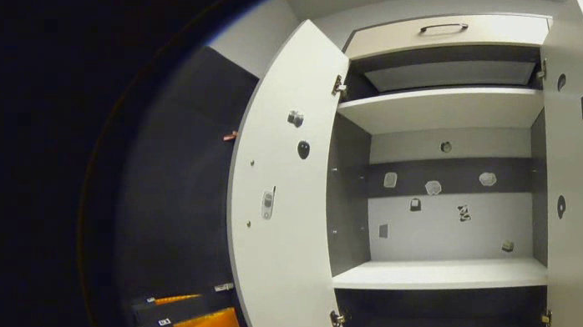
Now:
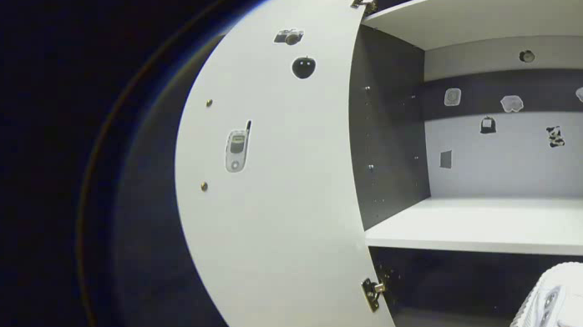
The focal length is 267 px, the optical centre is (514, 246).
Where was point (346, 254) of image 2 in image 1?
[320, 292]
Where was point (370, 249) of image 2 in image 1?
[335, 291]
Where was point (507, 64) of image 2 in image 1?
[432, 154]
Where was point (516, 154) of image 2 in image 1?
[435, 227]
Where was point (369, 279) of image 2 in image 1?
[334, 311]
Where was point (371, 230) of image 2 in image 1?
[336, 277]
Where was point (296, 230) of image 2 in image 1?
[294, 267]
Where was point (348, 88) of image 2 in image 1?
[326, 168]
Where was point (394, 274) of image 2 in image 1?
[348, 315]
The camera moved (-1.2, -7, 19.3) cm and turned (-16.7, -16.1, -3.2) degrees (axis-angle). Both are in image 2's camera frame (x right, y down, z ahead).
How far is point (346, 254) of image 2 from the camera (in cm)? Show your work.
Match in image 1: (320, 292)
Lens distortion: too large to triangulate
Estimated depth ≈ 32.8 cm
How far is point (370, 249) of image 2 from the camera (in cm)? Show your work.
Match in image 1: (335, 291)
Lens distortion: too large to triangulate
Estimated depth ≈ 38.7 cm
